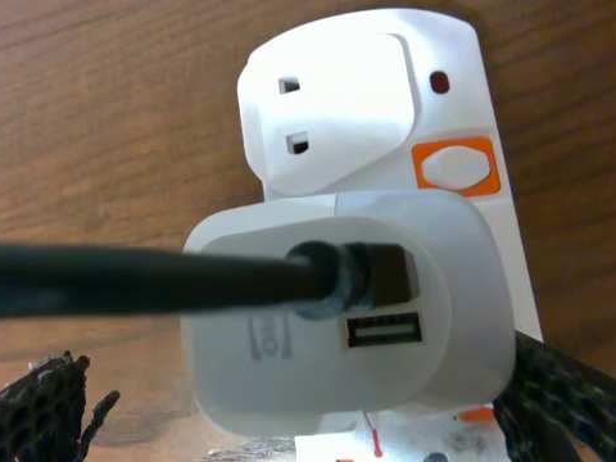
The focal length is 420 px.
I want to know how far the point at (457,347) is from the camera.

75 millimeters

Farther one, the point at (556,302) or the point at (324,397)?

The point at (556,302)

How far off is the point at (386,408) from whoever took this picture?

76 millimeters

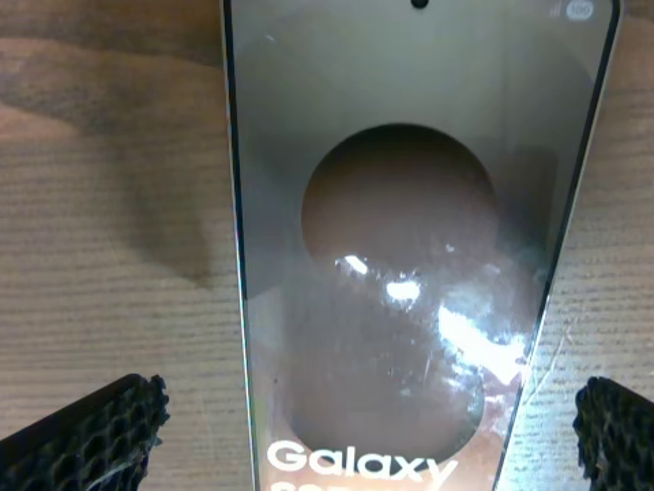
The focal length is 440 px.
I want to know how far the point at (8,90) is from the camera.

109 millimeters

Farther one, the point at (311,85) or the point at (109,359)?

The point at (109,359)

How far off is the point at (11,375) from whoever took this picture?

146 millimeters

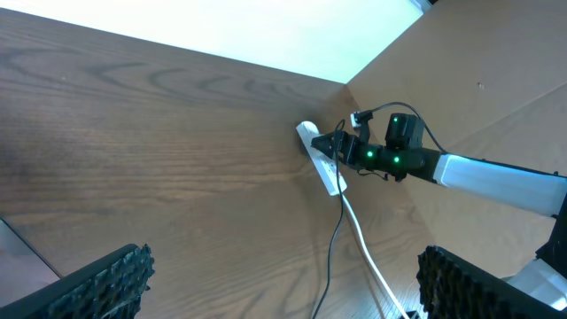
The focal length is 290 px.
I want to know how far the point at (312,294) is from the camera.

531 millimeters

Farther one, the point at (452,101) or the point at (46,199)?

The point at (452,101)

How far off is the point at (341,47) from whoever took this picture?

914 millimeters

